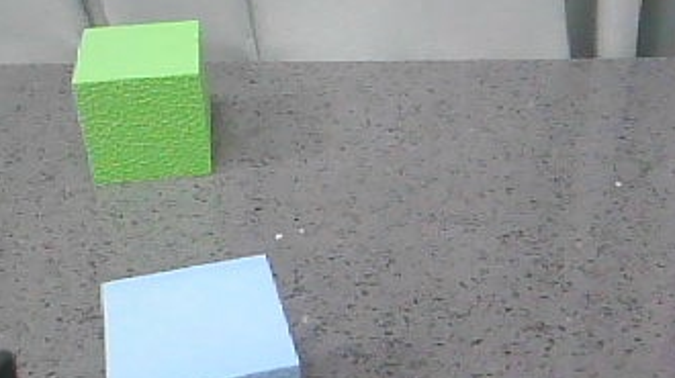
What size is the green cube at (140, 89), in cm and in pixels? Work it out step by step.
Actual size ≈ 8.1 cm
Edge pixels: (135, 25), (148, 178)
Size in the image = sqrt((148 - 135)^2 + (178 - 25)^2) = 154 px
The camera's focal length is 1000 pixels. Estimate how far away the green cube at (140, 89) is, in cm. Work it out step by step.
Depth = focal length * actual size / size in the image = 1000 * 8.1 / 154 = 52.6 cm
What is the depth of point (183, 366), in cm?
32.4
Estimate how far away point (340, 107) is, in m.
0.584
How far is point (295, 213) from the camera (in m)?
0.497
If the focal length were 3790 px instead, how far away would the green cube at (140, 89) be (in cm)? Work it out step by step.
Depth = focal length * actual size / size in the image = 3790 * 8.1 / 154 = 199.3 cm
